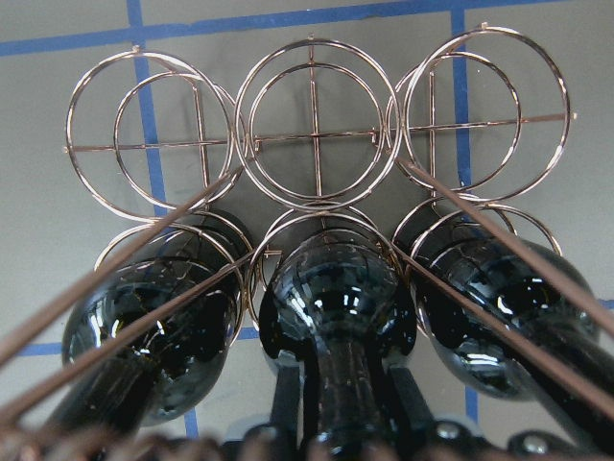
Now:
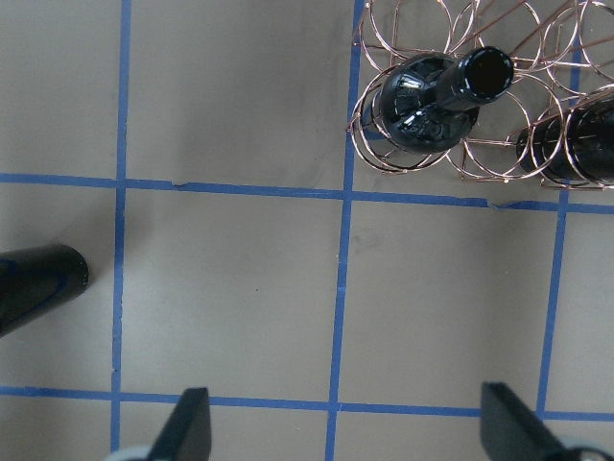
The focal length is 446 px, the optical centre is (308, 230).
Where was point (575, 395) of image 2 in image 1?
out of view
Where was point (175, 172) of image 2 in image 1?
out of view
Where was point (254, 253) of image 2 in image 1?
hidden
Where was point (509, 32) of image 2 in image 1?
[359, 93]
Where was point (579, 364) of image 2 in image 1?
out of view
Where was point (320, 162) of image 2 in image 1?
hidden
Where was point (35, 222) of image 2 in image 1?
out of view
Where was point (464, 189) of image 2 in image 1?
hidden
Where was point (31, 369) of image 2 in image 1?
out of view
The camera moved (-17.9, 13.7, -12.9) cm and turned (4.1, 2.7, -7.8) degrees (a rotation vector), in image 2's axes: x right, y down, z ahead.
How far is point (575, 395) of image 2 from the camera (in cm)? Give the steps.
Match in image 1: out of view, so can't triangulate
Estimated depth ≈ 50.9 cm
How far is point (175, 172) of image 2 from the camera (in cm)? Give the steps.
Match in image 1: out of view, so can't triangulate
Estimated depth ≈ 48.2 cm
